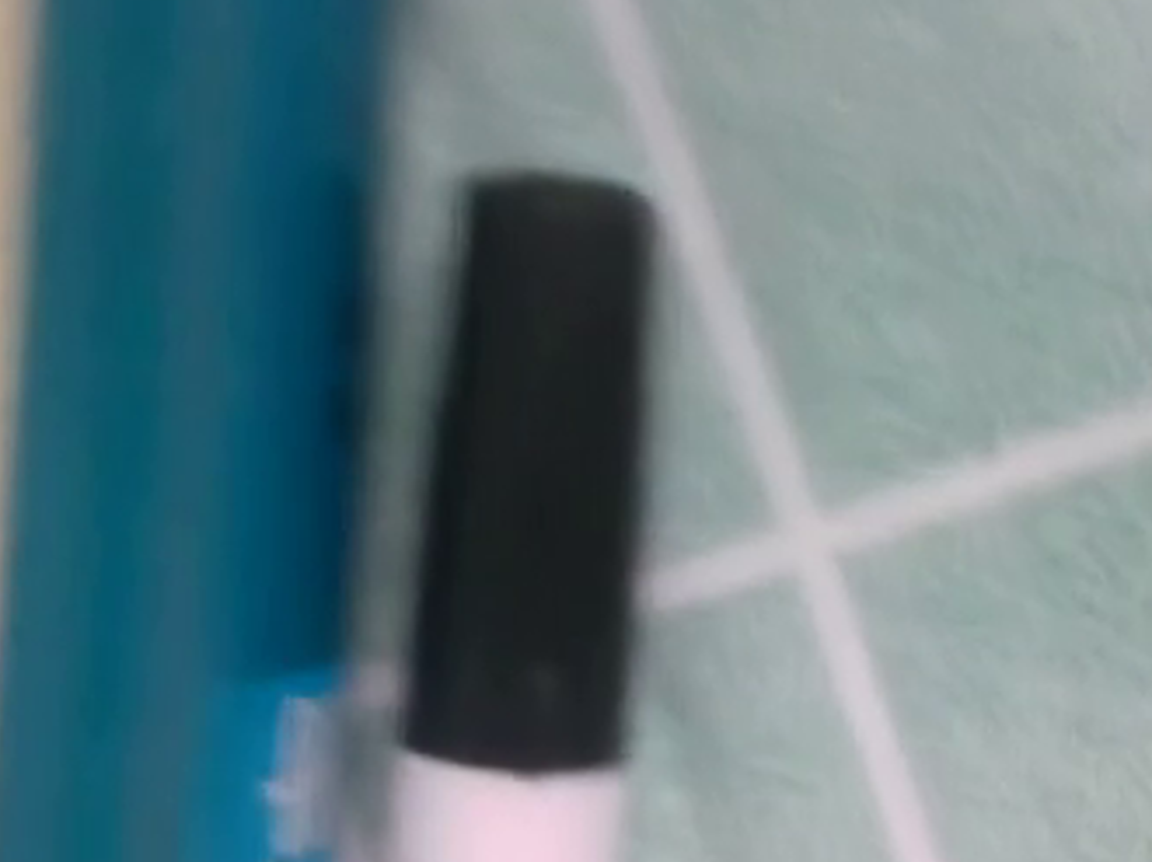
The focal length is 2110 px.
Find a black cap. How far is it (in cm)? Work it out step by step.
Pixel: (539, 434)
Edge pixels: (511, 771), (565, 180)
Size in pixels = √((565 - 511)² + (771 - 180)²) = 593 px
True size ≈ 3.9 cm
Distance from the camera = focal length × true size / size in pixels = 2110 × 3.9 / 593 = 13.9 cm
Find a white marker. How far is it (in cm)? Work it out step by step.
Pixel: (507, 773)
Edge pixels: (413, 683), (625, 699)
Size in pixels = √((625 - 413)² + (699 - 683)²) = 213 px
True size ≈ 1.4 cm
Distance from the camera = focal length × true size / size in pixels = 2110 × 1.4 / 213 = 13.9 cm
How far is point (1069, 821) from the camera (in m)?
0.146
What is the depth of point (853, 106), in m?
0.145
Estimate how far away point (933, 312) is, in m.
0.145
